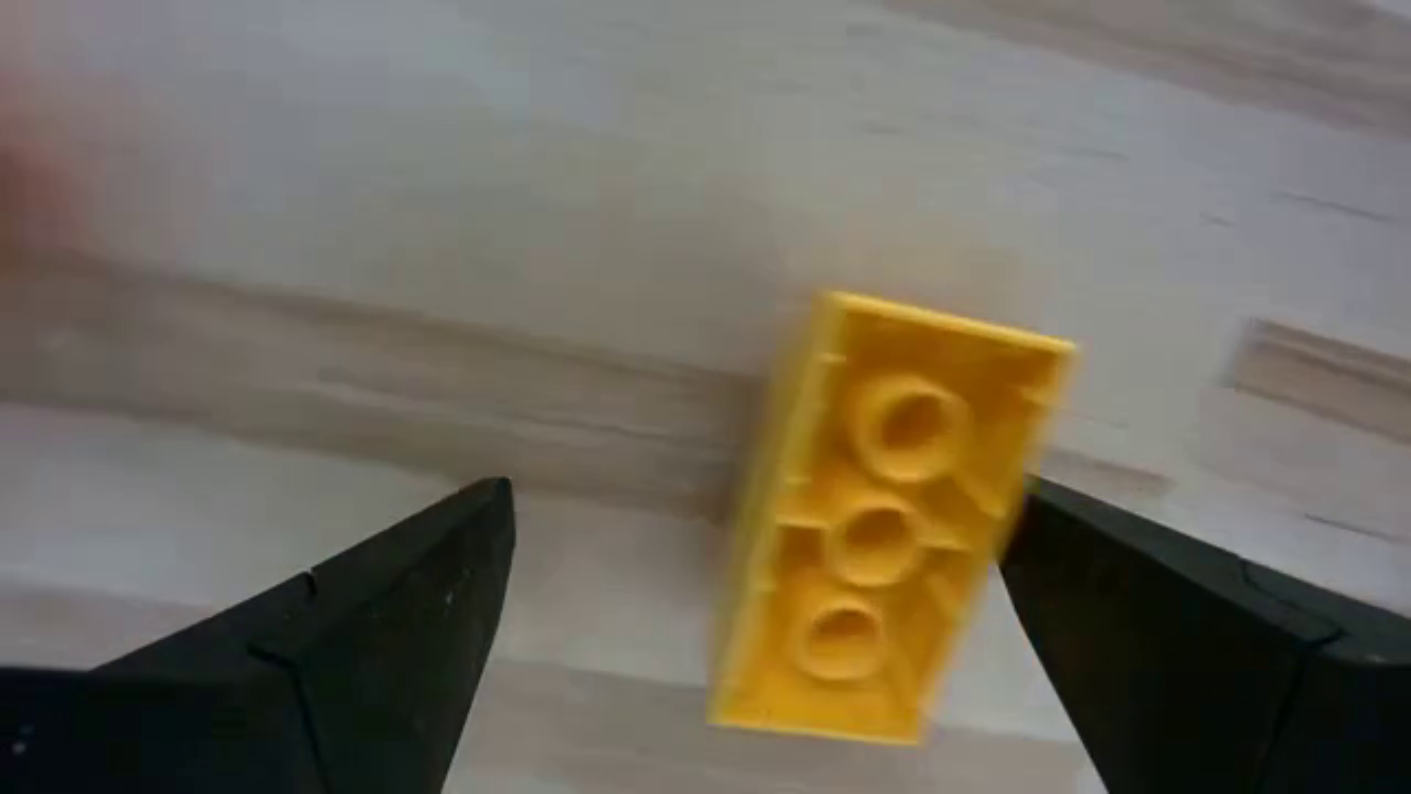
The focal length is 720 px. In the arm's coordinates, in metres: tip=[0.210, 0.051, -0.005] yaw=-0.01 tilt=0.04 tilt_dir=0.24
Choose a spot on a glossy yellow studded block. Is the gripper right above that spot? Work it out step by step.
Glossy yellow studded block: at (896, 519)
Going straight down, the gripper lands at: (773, 514)
Error right in the picture ≈ 0.015 m
Error up in the picture ≈ 0.006 m
Picture right, in the arm's axes = (cos(yaw), sin(yaw)) = (cos(-0.01), sin(-0.01)) = (1.000, -0.010)
Picture up, in the arm's axes = (-sin(yaw), cos(yaw)) = (0.010, 1.000)
Move = error right × picture right + error up × picture up = 0.015 × (1.000, -0.010) + 0.006 × (0.010, 1.000) = (0.015, 0.006) m
Goal = tip + move = (0.210, 0.051) + (0.015, 0.006) = (0.225, 0.057) m
Length of the move = √(0.015² + 0.006²) = 0.016 m
Lined up (within 0.02 m)? 0.016 < 0.02, so yes
